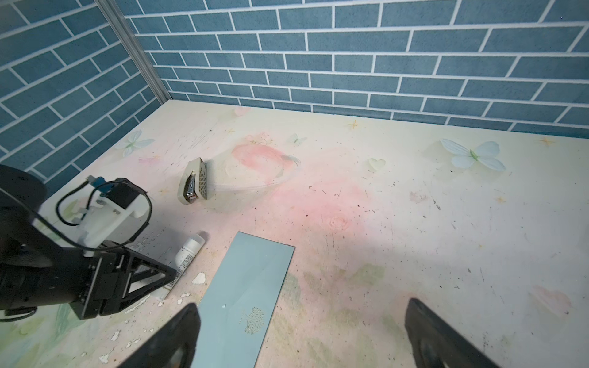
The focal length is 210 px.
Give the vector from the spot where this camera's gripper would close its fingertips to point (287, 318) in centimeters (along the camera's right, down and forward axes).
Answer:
(-1.6, 11.2, 19.2)

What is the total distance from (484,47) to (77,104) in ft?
3.14

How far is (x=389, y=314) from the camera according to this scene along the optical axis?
276 millimetres

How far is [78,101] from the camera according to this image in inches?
22.18

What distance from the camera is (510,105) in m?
0.43

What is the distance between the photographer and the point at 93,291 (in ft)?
0.74

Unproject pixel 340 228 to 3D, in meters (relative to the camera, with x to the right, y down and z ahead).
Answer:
(0.070, 0.059, 0.358)

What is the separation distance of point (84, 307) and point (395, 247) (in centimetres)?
39.9

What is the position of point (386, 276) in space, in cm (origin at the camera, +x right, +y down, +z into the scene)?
(12.8, 11.5, 30.4)

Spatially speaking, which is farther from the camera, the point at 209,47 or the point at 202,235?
the point at 209,47

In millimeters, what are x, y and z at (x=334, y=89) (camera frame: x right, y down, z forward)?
(92, -252, 539)

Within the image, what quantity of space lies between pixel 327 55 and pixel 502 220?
1.501ft

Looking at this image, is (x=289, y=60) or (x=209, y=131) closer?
(x=289, y=60)

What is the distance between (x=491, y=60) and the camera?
1.289ft

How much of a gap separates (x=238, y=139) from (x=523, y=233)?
58.3cm

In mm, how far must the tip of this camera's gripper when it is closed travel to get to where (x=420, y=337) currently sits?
50

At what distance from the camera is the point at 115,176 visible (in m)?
0.52

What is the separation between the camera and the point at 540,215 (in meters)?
0.33

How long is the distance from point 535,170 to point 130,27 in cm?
105.6

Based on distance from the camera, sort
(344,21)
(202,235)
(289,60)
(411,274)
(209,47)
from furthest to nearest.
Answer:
(209,47)
(289,60)
(344,21)
(202,235)
(411,274)

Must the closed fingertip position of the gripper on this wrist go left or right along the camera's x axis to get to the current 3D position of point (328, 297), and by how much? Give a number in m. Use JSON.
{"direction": "right", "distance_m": 0.042}

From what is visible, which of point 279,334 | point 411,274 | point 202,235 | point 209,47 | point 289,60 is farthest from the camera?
point 209,47

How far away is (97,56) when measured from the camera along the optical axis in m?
0.58

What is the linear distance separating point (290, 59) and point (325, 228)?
0.41 m

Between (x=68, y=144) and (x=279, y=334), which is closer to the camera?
(x=279, y=334)

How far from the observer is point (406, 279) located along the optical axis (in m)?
0.30

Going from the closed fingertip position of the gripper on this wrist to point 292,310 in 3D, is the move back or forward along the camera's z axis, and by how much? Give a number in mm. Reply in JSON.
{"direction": "forward", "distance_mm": 196}
